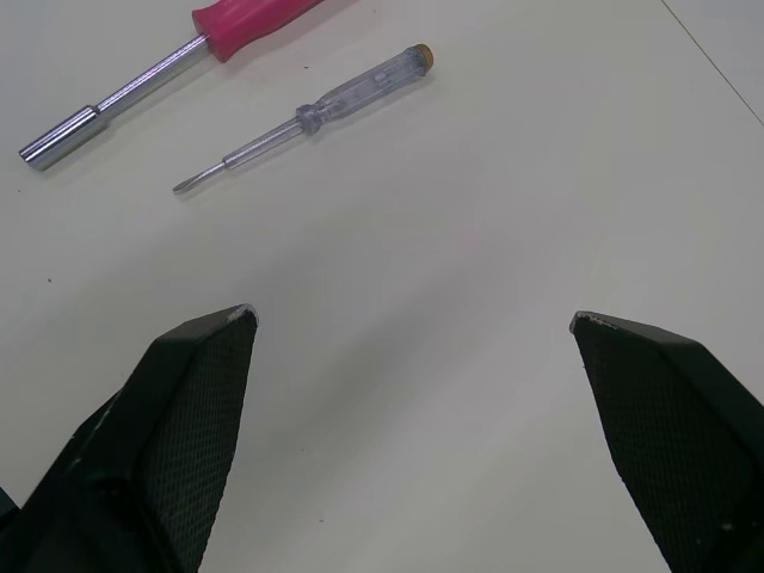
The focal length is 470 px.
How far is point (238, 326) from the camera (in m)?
0.089
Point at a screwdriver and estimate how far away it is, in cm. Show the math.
Position in the image: (410, 66)
Edge pixels: (175, 193), (431, 54)
Apparent size = √((431 − 175)² + (193 − 54)²) = 291 px
Actual size ≈ 13.1 cm
Depth = focal length × actual size / apparent size = 470 × 13.1 / 291 = 21.2 cm
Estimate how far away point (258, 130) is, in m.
0.207
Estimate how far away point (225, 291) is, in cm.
19.3
